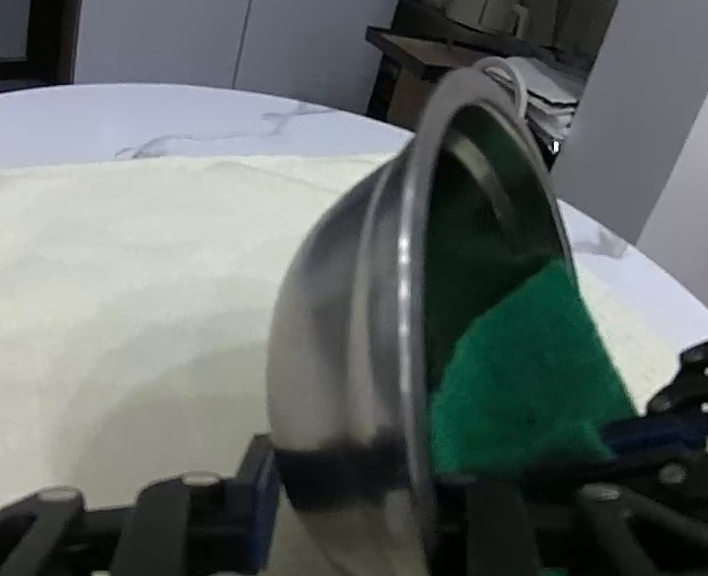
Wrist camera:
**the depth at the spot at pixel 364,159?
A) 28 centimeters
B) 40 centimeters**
B

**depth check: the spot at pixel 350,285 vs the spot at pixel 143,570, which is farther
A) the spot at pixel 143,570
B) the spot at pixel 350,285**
B

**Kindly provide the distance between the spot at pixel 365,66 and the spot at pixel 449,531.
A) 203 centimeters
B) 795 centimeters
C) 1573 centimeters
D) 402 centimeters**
A

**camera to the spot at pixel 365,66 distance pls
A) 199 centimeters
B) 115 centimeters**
A

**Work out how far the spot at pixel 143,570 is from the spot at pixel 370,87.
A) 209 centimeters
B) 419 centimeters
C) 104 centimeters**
A

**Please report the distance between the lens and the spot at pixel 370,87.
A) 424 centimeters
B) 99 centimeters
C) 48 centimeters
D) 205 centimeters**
D

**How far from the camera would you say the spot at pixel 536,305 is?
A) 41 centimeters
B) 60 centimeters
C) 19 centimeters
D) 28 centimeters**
C

